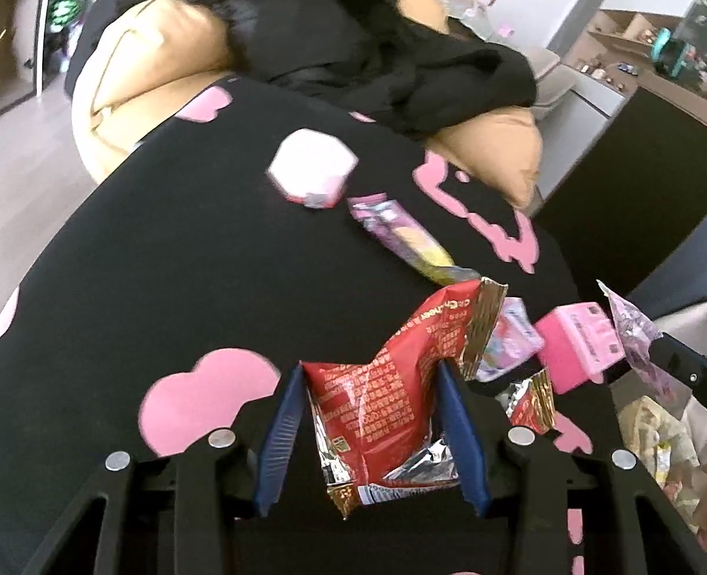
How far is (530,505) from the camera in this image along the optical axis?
0.173ft

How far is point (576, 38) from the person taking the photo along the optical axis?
240.6 centimetres

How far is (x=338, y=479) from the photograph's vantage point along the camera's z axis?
0.361 feet

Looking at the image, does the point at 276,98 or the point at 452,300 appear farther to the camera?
the point at 276,98

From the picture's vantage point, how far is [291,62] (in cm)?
42.3

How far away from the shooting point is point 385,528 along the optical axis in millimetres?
155

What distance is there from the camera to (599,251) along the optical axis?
59.1 cm

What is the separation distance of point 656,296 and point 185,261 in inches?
26.07

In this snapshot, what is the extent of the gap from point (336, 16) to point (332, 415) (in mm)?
515

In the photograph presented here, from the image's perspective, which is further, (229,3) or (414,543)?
(229,3)

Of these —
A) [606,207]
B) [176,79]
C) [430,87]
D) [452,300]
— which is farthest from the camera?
[606,207]

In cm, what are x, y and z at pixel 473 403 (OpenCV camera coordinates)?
(3.2, 3.2, 9.0)

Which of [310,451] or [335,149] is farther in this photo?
[335,149]

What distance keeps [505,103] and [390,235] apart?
0.38 meters

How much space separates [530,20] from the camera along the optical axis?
2.84m

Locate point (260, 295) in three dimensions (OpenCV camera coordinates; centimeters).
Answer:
(-5.6, 0.5, 21.1)

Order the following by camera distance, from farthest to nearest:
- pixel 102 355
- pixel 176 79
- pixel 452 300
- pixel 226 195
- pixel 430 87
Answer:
pixel 430 87 > pixel 176 79 > pixel 226 195 > pixel 102 355 > pixel 452 300

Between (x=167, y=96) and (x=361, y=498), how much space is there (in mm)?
487

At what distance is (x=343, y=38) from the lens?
426 mm

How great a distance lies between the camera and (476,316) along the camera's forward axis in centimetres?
12.0

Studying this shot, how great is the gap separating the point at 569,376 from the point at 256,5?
0.57 meters

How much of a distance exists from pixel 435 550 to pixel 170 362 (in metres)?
0.17

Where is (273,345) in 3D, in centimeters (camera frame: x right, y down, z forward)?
(-4.5, 3.2, 19.5)
